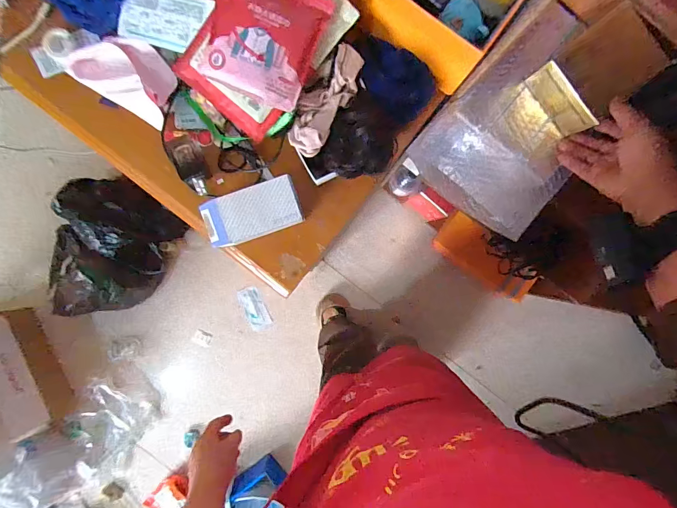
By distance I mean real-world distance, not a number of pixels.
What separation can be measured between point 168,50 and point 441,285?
37.56 inches

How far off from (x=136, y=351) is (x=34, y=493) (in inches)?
18.39

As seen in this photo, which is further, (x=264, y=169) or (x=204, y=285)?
(x=204, y=285)

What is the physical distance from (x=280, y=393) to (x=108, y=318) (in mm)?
559

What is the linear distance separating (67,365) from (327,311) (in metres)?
0.822

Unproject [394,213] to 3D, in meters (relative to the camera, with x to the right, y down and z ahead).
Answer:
(0.176, -0.126, 1.169)

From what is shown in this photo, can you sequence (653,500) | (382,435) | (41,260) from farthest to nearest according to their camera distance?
(41,260)
(382,435)
(653,500)

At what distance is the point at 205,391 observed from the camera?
1193 mm

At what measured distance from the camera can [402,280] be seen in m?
1.193

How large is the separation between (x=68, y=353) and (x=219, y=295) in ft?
1.660

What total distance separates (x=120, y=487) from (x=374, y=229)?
1147 millimetres

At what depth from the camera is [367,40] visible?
1.558ft

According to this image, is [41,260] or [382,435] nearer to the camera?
[382,435]

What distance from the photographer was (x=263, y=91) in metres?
0.417

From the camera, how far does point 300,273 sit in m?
0.514

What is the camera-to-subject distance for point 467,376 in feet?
3.890

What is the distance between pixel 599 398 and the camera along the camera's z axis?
119.7 centimetres

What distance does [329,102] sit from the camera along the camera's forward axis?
45.6cm

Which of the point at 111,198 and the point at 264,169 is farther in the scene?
the point at 111,198

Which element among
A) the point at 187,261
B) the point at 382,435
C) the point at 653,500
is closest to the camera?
the point at 653,500

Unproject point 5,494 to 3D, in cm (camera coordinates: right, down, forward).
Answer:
(-91.3, 65.9, 102.1)

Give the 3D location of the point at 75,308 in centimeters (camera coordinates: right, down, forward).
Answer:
(-69.4, 14.3, 98.2)

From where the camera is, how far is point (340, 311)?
3.830ft
